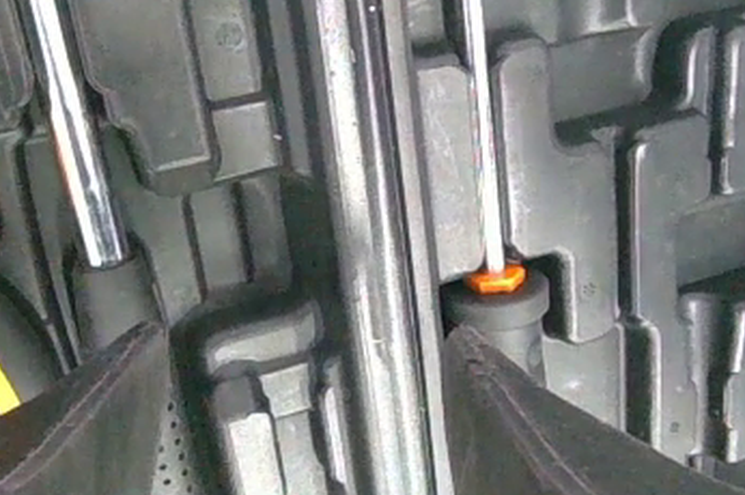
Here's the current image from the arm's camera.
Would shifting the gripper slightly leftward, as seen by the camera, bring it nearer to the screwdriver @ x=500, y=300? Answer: No
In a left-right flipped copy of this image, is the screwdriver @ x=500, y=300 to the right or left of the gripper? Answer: Left
